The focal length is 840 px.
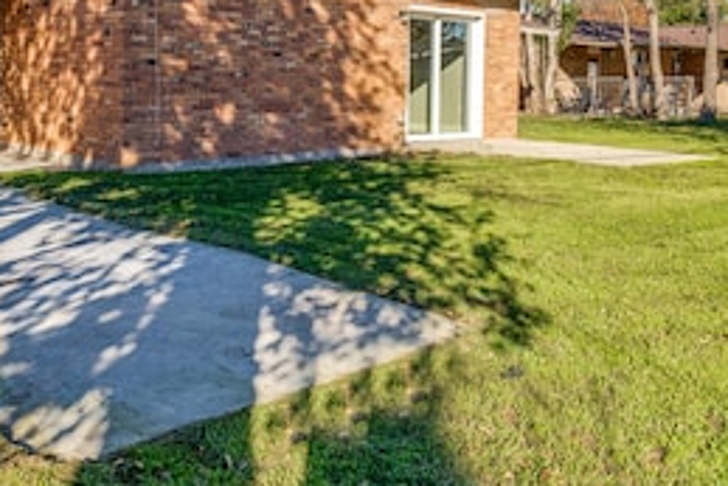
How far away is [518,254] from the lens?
19.0 ft

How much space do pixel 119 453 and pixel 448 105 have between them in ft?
35.5

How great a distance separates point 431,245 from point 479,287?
3.62ft

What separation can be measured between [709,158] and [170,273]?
31.5 ft

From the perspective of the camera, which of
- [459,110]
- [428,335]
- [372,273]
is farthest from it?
[459,110]

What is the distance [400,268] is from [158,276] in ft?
4.87

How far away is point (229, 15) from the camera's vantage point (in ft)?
32.1

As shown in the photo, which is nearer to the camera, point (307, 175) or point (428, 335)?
point (428, 335)

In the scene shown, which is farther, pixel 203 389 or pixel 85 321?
pixel 85 321

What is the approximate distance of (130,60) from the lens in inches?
357

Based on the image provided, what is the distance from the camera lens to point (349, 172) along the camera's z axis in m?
9.77

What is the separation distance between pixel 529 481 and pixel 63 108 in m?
8.70

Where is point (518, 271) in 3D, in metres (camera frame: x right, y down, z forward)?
(0.99, 0.16, 5.36)

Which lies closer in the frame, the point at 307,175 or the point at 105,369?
the point at 105,369

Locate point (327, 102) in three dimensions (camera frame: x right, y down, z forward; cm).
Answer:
(-48, -192, 1115)

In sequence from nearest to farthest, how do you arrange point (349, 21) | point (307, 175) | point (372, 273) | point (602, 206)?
1. point (372, 273)
2. point (602, 206)
3. point (307, 175)
4. point (349, 21)

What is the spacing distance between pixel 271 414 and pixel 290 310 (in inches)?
48.2

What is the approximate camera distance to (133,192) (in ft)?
26.2

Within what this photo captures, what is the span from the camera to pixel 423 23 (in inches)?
491

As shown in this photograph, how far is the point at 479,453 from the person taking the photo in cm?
309

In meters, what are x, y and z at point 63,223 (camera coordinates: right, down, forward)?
(-2.30, -0.19, 6.59)

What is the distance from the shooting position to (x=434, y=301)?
15.6ft

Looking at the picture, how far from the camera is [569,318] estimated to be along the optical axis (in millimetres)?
4445
